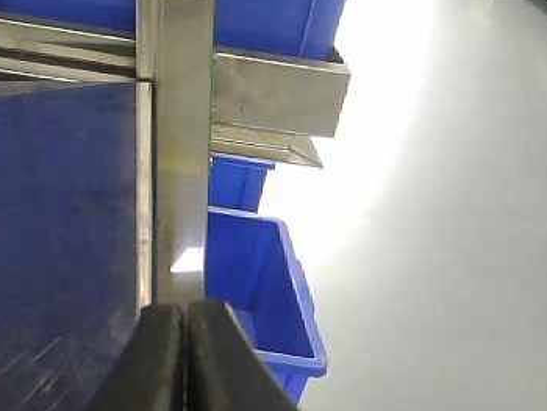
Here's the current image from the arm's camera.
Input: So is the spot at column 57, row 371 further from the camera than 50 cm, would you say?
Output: no
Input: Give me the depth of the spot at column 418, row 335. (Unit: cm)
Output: around 163.6 cm
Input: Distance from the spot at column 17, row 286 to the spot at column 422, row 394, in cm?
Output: around 121.6 cm
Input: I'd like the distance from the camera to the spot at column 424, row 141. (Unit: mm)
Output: around 2479 mm
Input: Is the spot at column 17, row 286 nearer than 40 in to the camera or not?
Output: yes
